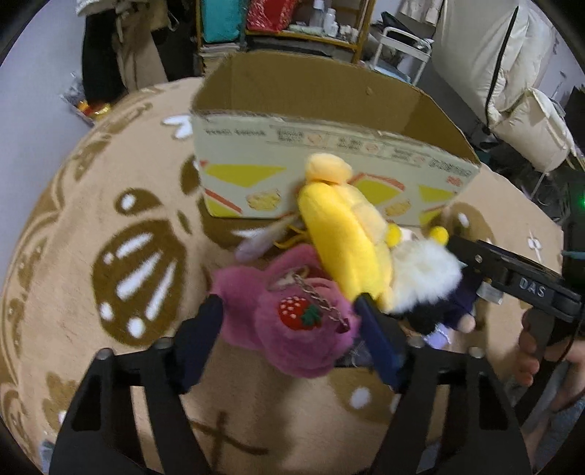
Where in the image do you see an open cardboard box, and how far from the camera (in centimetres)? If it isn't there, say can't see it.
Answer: (286, 152), 13.6 cm
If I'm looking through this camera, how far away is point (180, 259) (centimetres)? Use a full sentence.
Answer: From the viewpoint of this photo, point (180, 259) is 18.8 cm away.
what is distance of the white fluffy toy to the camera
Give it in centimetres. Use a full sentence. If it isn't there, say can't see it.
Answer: Along the camera's viewing axis, the white fluffy toy is 11.4 cm out.
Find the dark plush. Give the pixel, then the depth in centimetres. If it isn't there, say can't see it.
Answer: (450, 311), 11.7 cm
